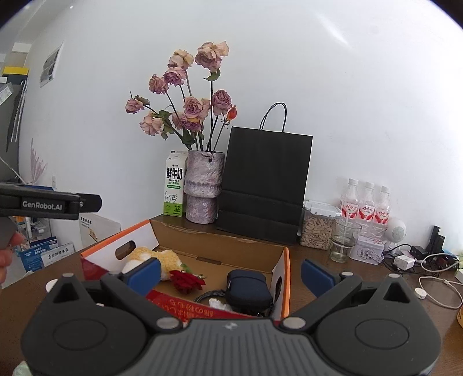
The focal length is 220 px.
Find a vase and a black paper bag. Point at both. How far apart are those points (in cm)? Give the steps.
Vase: pixel (205, 166), depth ≈ 65.9 cm
Black paper bag: pixel (261, 199), depth ≈ 63.6 cm
Offset in the image plane ≈ 19.9 cm
Depth offset = 65.9 - 63.6 = 2.3 cm
Total distance = √(offset in the image plane² + depth offset²) = √(19.9² + 2.3²) = 20.0 cm
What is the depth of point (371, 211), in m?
0.59
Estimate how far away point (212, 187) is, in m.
0.68
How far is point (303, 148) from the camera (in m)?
0.56
